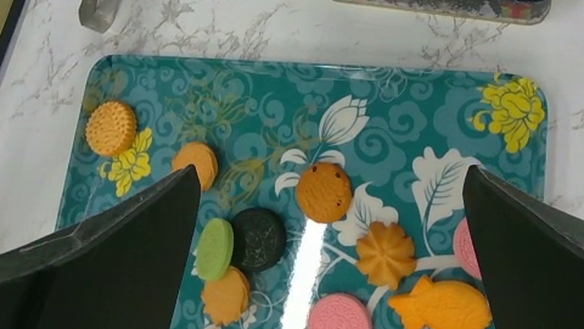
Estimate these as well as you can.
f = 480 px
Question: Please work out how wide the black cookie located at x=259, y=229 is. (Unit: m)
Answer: 0.038 m

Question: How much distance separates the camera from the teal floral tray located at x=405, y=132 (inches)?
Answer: 13.4 in

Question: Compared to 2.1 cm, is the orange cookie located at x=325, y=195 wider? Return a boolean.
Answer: true

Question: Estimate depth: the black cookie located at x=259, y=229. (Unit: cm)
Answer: 34.4 cm

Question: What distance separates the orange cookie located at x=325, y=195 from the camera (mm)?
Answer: 341 mm

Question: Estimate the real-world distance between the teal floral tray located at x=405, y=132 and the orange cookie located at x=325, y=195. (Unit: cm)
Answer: 7.3 cm

